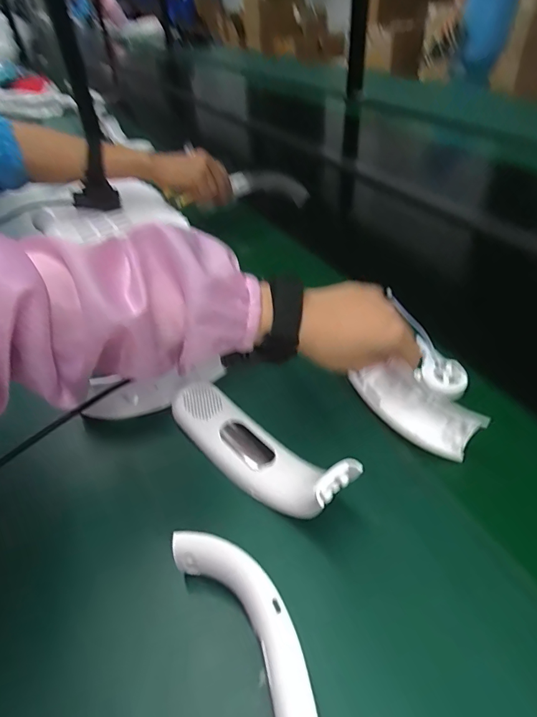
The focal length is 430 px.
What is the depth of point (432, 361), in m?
0.444
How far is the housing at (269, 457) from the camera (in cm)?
35.5
